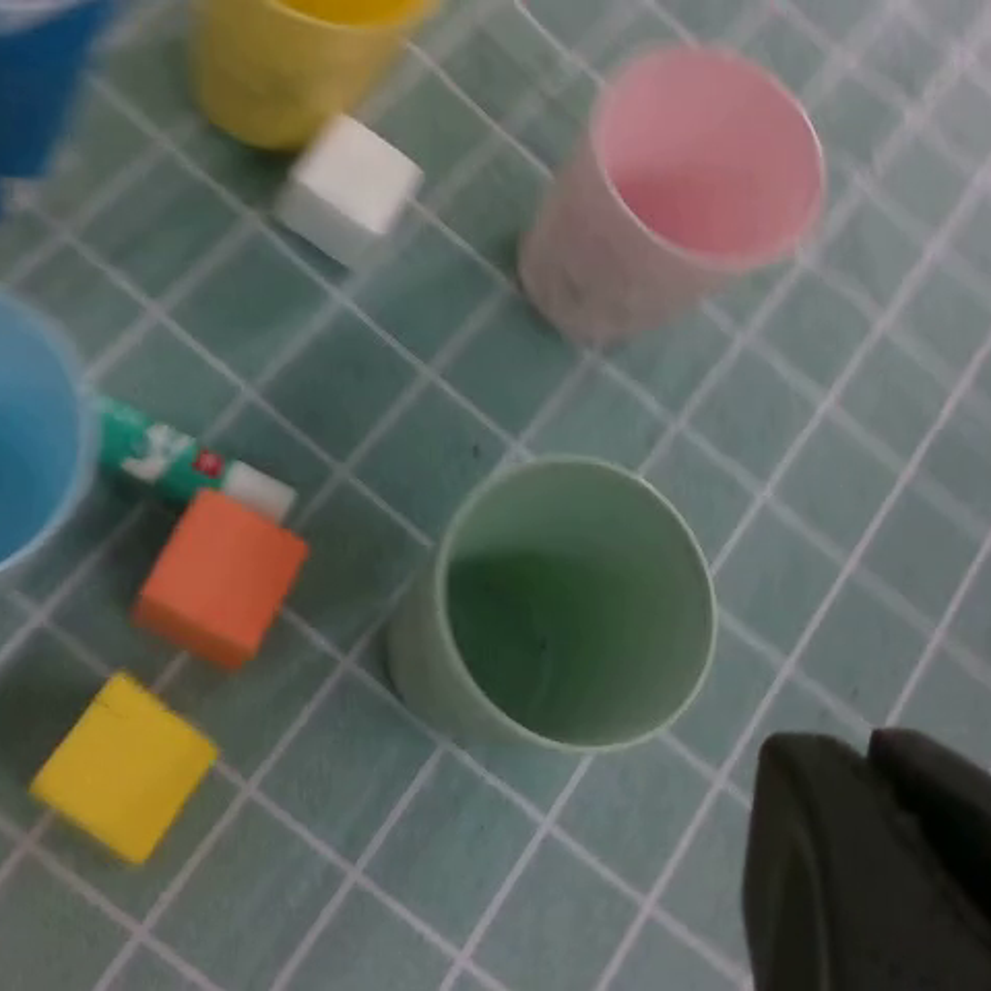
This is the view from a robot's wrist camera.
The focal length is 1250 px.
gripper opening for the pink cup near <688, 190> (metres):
0.068
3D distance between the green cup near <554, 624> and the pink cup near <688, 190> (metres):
0.156
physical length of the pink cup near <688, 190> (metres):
0.102
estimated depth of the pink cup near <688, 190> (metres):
0.427
